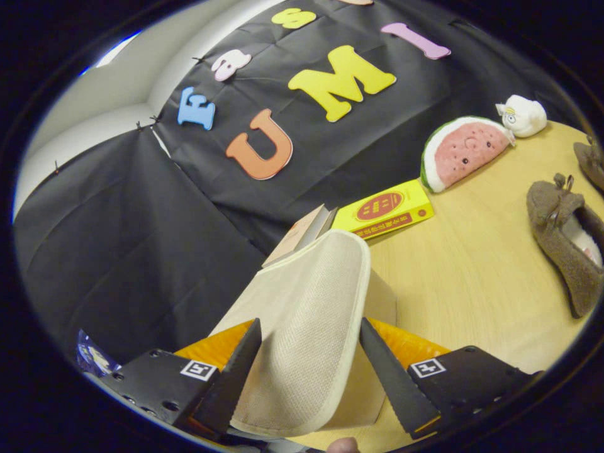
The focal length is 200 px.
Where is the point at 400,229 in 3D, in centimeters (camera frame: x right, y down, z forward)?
(22.6, 0.9, 42.8)

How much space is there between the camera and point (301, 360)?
99 mm

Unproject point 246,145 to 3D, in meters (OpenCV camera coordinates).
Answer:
(-0.274, -0.449, 0.880)

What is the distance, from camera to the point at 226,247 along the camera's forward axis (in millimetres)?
1018

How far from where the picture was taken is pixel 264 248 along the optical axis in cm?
111.9

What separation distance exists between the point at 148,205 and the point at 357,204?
1027 millimetres

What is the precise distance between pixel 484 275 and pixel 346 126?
74.0 centimetres

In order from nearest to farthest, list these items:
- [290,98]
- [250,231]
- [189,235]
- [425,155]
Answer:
1. [425,155]
2. [290,98]
3. [189,235]
4. [250,231]

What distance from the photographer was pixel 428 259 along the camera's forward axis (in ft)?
0.928

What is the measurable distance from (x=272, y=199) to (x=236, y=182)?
0.224 meters

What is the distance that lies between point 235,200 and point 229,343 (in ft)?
3.227

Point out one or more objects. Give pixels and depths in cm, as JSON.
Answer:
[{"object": "table", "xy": [474, 270], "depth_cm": 18.8}]

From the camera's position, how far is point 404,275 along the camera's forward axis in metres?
0.297

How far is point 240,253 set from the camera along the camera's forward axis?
3.419ft

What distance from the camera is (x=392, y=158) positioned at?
68.4 cm

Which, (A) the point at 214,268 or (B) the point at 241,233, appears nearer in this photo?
(A) the point at 214,268

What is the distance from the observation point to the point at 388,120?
615mm
